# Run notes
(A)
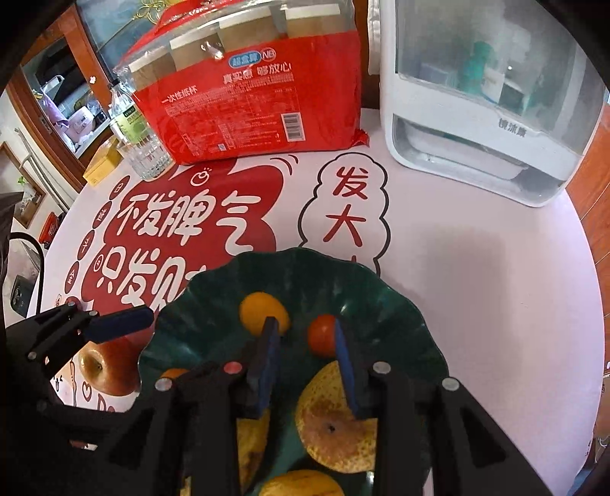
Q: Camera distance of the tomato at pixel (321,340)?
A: The camera sees the tomato at pixel (321,340) at a depth of 147 millimeters.
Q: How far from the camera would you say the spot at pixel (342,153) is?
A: The camera depth at the spot at pixel (342,153) is 265 millimeters.
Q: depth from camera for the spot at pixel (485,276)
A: From the viewpoint of this photo, the spot at pixel (485,276) is 170 millimeters away.
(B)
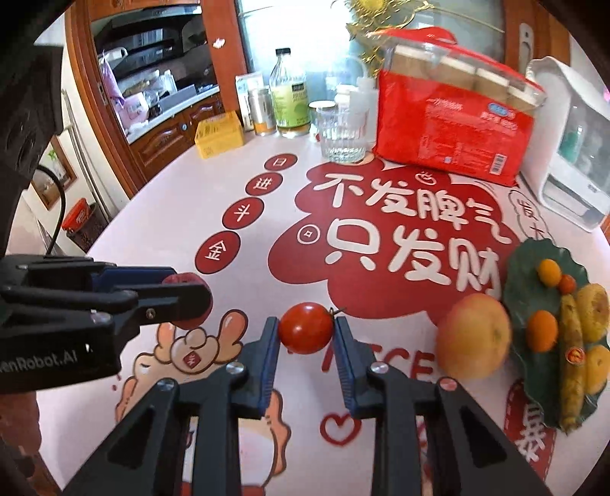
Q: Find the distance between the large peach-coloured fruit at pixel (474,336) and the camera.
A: The estimated depth of the large peach-coloured fruit at pixel (474,336) from the camera is 114 millimeters.
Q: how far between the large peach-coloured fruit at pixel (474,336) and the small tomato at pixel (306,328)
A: The real-world distance between the large peach-coloured fruit at pixel (474,336) and the small tomato at pixel (306,328) is approximately 108 millimeters.
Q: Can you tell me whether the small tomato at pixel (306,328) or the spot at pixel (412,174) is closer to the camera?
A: Of the small tomato at pixel (306,328) and the spot at pixel (412,174), the lower depth value goes to the small tomato at pixel (306,328).
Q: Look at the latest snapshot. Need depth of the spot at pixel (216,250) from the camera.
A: Judging by eye, the spot at pixel (216,250) is 256 millimeters from the camera.
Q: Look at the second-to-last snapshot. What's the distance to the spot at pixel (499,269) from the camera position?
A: Measured from the camera, the spot at pixel (499,269) is 170 millimeters away.
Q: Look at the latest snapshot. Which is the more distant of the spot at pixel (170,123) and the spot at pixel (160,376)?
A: Of the two, the spot at pixel (170,123) and the spot at pixel (160,376), the farther is the spot at pixel (170,123).
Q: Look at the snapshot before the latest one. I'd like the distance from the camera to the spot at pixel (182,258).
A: Seen from the camera, the spot at pixel (182,258) lies at a depth of 228 millimeters.
